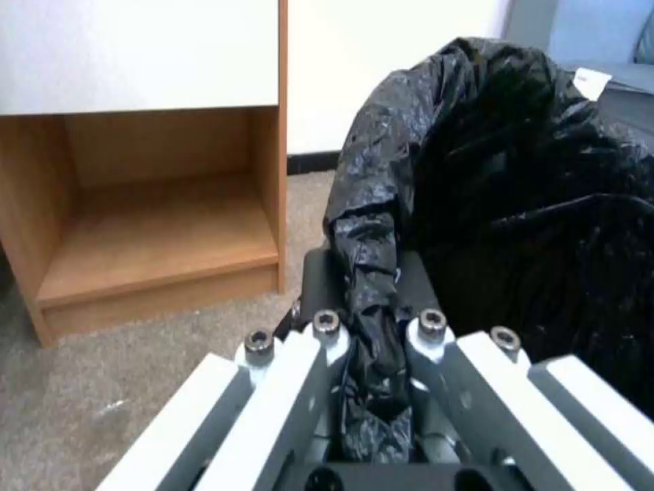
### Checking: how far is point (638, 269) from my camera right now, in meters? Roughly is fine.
~0.19 m.

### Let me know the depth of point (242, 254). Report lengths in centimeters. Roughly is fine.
~59 cm.

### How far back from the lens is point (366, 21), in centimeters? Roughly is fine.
~86 cm.

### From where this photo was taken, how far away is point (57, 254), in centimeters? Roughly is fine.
~55 cm.

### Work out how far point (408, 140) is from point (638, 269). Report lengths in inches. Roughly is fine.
~7 in.

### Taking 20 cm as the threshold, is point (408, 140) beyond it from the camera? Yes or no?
No.

